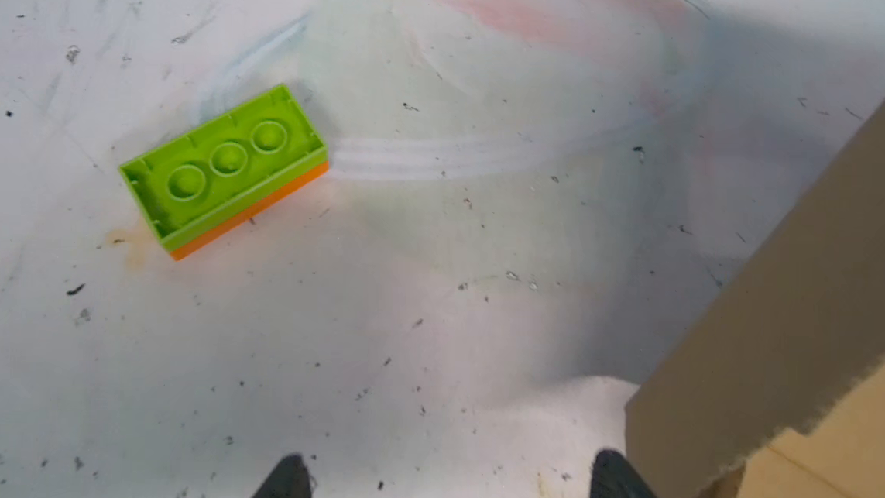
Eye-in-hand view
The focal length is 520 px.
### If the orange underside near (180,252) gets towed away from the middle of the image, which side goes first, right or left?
Left.

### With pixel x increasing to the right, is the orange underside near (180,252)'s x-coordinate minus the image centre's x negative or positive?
Negative.

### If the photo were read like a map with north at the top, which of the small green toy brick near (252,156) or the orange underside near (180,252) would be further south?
The orange underside.

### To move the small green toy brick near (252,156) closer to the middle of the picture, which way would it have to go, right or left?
Right.

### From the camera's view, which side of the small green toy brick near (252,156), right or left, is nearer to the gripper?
Right.

